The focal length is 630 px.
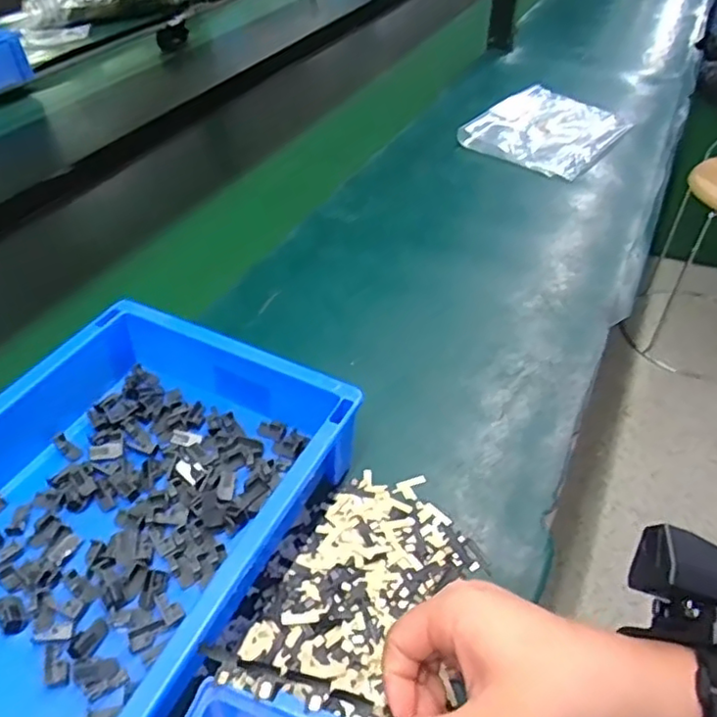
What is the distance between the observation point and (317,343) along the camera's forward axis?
1.938ft

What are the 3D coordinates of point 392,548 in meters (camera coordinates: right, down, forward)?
(0.022, 0.124, 0.410)

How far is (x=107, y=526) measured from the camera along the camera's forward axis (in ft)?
1.302

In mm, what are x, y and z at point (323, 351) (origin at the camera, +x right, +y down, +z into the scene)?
(-32, -7, 580)

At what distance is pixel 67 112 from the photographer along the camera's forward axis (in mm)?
1031

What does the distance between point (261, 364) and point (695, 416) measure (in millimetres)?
1648

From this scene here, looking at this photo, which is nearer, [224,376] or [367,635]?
[367,635]

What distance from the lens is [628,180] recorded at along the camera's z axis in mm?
812

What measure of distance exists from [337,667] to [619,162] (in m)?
0.762

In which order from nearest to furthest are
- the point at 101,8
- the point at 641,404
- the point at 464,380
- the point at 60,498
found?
1. the point at 60,498
2. the point at 464,380
3. the point at 101,8
4. the point at 641,404

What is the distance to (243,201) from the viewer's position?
0.852 m

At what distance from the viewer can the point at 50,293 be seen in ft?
2.527

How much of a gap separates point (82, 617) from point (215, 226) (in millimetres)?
585

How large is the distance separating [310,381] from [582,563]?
37.36 inches

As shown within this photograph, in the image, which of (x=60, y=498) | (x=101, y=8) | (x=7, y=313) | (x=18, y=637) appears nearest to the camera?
(x=18, y=637)

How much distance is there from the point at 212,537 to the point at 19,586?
11.1cm

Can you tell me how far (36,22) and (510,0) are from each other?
3.168 feet

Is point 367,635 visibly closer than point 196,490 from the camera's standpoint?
Yes

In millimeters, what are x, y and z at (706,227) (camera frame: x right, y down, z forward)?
(847, -318, 1525)

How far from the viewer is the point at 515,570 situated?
0.405 meters

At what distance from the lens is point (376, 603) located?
38.1 centimetres

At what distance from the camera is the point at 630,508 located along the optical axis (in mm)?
1496
